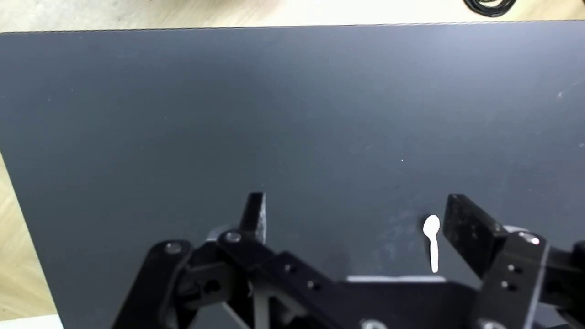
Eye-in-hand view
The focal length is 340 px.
1. Camera-to-spoon at [431, 238] range? [mm]
Close to 637 millimetres.
2. Camera-to-point [401, 180] range? [mm]
Close to 587 millimetres.
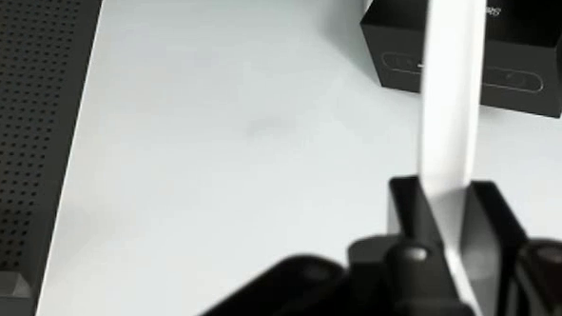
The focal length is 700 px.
3. Camera-to-point [503, 271] range? [mm]
Close to 136 millimetres.
4. Camera-to-spoon at [459, 18] range? [mm]
Close to 161 millimetres.
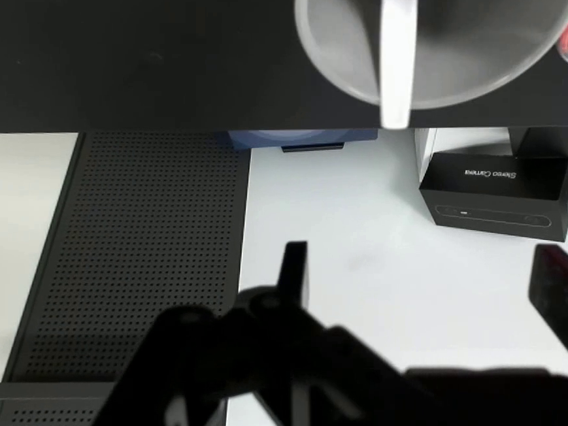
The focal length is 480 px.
5. Camera-to-mug at [476, 68] range? [mm]
Close to 176 millimetres.
6. Camera-to-point [500, 381] range? [mm]
Close to 91 millimetres.
